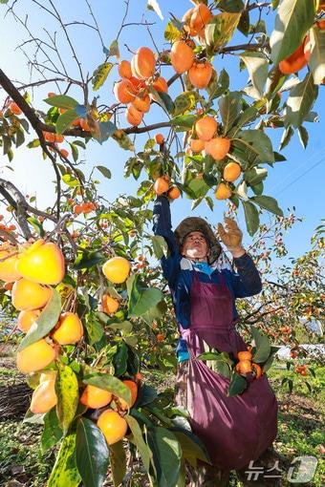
In real life, the purple apron is about 0.90m long.
The distance between the lens and the purple apron is 1.85m.
The width of the blue jacket is 0.62m.
The real-world width of the wide-brim hat is close to 0.30m.
